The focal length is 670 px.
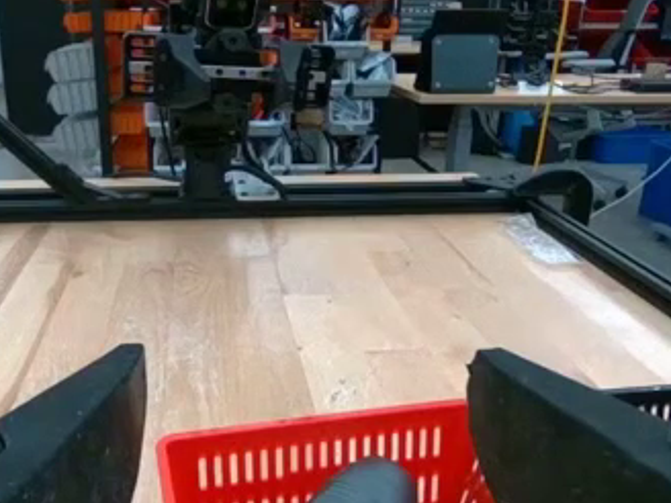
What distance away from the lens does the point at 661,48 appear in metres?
3.65

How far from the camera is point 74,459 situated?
6.9 cm

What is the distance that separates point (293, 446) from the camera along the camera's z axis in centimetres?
29.6

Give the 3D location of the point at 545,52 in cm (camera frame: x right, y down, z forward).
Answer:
(88.2, -85.7, 299.0)

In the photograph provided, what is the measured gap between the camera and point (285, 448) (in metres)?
0.30

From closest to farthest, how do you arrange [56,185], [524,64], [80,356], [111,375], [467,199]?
[111,375] < [80,356] < [56,185] < [467,199] < [524,64]

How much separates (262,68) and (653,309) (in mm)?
374

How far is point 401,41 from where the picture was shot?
2.57m

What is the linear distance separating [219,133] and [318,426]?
18.94 inches

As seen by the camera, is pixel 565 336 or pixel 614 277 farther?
pixel 614 277

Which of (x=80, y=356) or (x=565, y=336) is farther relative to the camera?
(x=565, y=336)

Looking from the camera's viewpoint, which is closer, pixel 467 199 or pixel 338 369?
pixel 338 369

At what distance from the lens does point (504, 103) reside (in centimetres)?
227.1

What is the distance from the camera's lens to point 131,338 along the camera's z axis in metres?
0.47

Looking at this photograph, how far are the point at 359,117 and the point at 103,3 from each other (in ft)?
3.36

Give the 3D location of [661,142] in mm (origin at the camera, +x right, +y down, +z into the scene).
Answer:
(1625, -553, 3598)

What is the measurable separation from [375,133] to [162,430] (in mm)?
2177

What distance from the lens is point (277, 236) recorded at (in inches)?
26.92

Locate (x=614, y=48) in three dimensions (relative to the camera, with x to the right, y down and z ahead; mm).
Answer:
(1351, -1001, 3470)

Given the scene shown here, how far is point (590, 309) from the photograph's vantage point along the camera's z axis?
0.56m

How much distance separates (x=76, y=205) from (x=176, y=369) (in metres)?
0.34

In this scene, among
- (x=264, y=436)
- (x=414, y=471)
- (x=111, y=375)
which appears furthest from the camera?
(x=414, y=471)

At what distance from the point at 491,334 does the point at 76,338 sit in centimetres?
30.7
